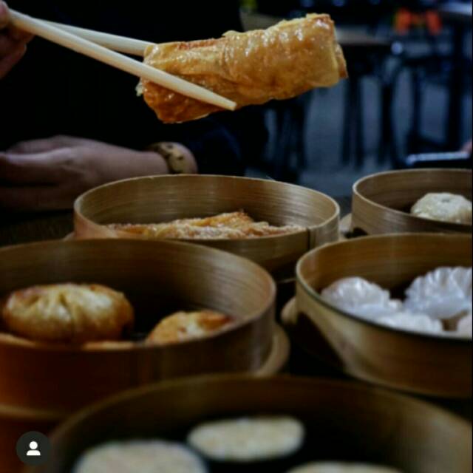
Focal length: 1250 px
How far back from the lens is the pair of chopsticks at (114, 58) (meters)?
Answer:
Approximately 0.655 m.
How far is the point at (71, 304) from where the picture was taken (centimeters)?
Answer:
Approximately 54.6 cm.
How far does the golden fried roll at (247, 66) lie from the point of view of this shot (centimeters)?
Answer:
Approximately 68.0 cm.
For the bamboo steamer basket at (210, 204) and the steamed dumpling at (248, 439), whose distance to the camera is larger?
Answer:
The bamboo steamer basket.
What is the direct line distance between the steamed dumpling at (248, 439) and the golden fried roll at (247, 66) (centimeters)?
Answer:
Approximately 26.0 cm.
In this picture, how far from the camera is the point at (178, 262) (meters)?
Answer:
Approximately 0.602 m.
